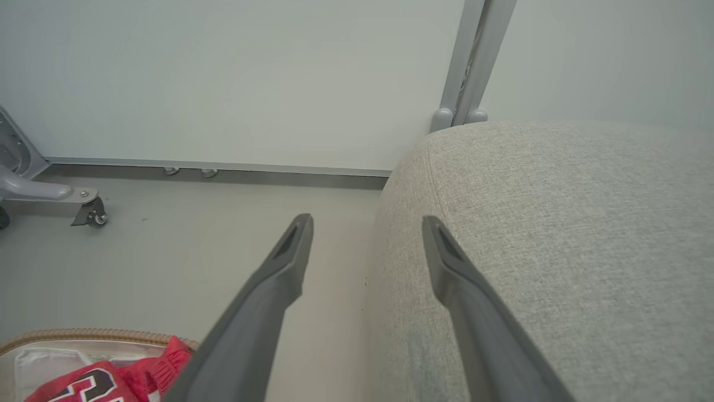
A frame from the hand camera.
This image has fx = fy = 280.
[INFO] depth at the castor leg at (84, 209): 59 cm.
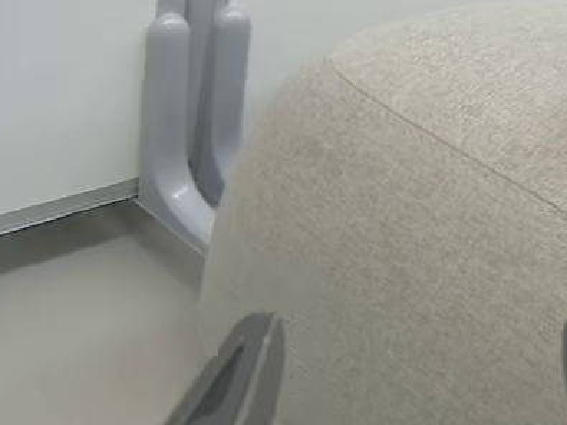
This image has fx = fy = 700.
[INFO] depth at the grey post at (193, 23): 70 cm.
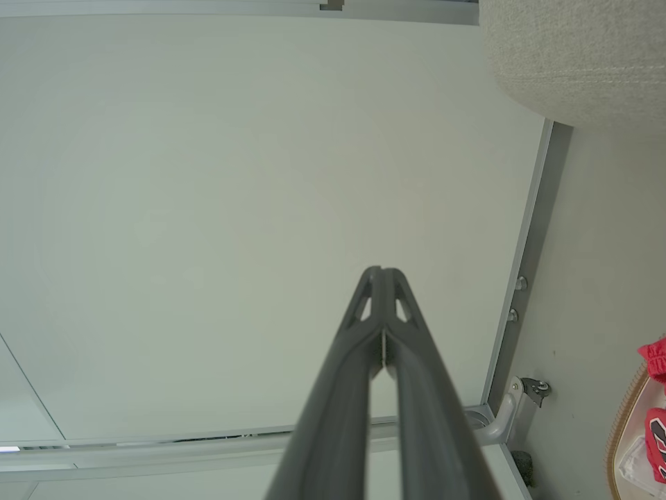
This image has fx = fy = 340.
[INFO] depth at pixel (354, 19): 58 cm.
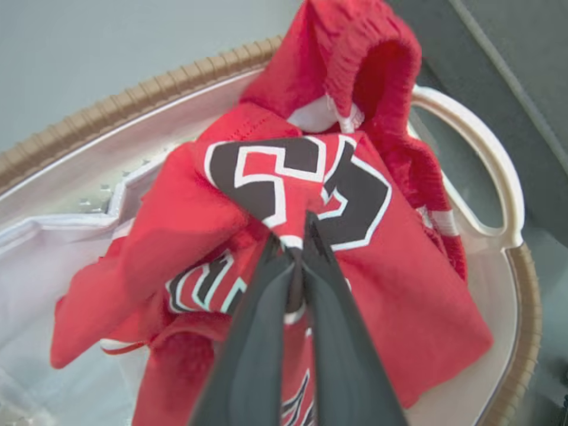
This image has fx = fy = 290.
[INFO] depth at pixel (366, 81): 15 cm.
